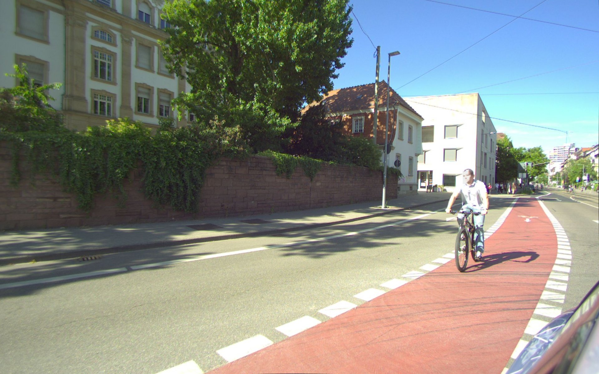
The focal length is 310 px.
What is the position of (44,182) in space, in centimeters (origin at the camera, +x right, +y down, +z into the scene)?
(-680, -3, 841)

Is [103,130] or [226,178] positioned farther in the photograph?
[226,178]

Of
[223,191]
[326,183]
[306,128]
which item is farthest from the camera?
[306,128]

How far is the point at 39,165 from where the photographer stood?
26.8 feet

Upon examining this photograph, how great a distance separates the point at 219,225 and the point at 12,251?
16.1ft

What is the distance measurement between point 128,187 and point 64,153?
6.01 ft

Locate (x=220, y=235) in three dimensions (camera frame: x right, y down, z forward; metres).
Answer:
(-2.08, 1.38, 8.57)

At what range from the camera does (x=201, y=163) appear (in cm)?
1062

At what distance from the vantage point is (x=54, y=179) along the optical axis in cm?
852

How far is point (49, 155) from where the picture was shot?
8.34m

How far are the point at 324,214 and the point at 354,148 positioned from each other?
354 inches

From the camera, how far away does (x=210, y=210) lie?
11355mm

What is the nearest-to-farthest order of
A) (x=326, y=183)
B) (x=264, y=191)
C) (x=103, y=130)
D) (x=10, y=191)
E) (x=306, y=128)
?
1. (x=10, y=191)
2. (x=103, y=130)
3. (x=264, y=191)
4. (x=326, y=183)
5. (x=306, y=128)

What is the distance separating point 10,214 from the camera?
8.06 m

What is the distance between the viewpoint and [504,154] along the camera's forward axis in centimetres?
7098

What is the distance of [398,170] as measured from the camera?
2537 cm

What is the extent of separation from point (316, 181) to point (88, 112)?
22564 mm

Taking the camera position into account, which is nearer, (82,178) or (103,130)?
(82,178)

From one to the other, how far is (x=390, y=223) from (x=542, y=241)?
4593 mm

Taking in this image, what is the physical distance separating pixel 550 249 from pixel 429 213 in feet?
27.3

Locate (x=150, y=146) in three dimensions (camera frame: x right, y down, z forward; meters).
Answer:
(-4.56, -1.12, 9.77)

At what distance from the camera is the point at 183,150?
10429 mm

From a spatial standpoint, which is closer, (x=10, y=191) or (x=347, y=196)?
(x=10, y=191)
